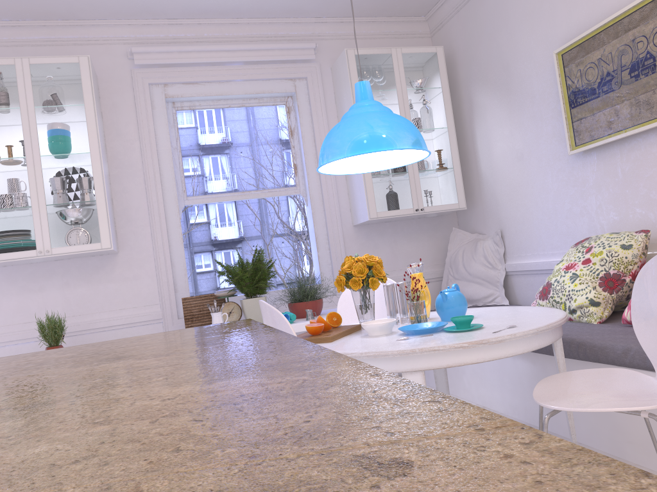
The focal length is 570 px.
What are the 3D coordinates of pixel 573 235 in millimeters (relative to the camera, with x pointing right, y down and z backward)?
(1513, -65, -3507)

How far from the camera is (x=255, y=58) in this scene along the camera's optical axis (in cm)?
439

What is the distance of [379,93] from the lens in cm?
432

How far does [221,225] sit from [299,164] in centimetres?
324

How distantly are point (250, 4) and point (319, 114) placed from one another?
38.1 inches

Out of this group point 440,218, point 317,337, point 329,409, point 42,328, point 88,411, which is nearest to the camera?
point 329,409

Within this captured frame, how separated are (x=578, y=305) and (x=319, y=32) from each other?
3.04 meters

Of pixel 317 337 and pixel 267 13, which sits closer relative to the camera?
pixel 317 337

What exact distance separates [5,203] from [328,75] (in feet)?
8.39

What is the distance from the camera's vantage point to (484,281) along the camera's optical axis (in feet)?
14.1

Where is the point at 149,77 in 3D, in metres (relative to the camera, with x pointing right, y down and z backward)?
(-1.34, -1.26, -4.26)

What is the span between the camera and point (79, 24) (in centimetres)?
410

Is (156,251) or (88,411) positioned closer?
(88,411)

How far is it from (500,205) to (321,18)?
2.06 metres

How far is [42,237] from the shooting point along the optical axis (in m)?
3.63

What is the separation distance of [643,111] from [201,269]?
580cm

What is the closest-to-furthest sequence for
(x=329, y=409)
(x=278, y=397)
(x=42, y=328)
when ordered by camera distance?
(x=329, y=409)
(x=278, y=397)
(x=42, y=328)

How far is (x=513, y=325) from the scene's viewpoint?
2022mm

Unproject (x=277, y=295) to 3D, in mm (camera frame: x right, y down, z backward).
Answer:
(-398, 383, -4439)

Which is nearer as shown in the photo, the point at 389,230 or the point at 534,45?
the point at 534,45

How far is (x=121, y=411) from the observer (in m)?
0.44

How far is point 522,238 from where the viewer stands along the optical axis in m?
4.01

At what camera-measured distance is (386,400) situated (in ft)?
1.20
